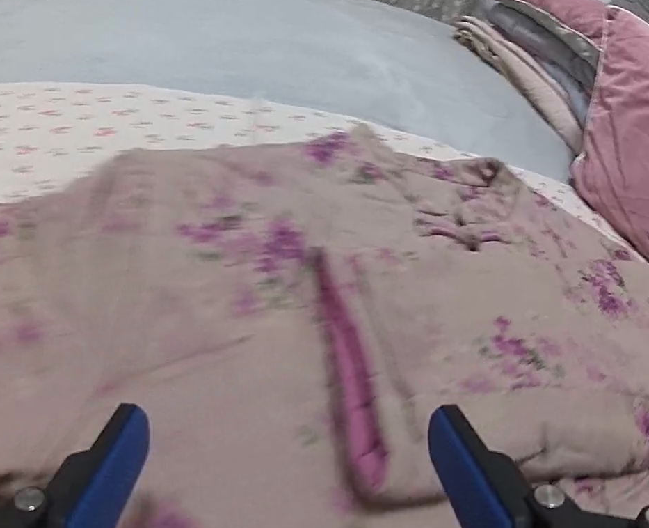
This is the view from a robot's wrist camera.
est. distance the spot at pixel column 227, row 428 to the spot at pixel column 149, row 263 (millimetres) = 97
straight-line distance the spot at pixel column 499, row 501 to the spot at pixel column 438, row 363 (millimetres) = 159
range to the spot at pixel column 438, row 363 (millimetres) = 226
the spot at pixel column 149, row 263 distance from lens (millimetres) = 210
sensor-to-spot at pixel column 293, row 251 distance (millimetres) = 250
measured distance the spot at pixel column 293, row 251 to the spot at pixel column 21, row 238 (millimetres) = 163
sensor-to-spot at pixel column 21, row 238 distance (millimetres) = 202
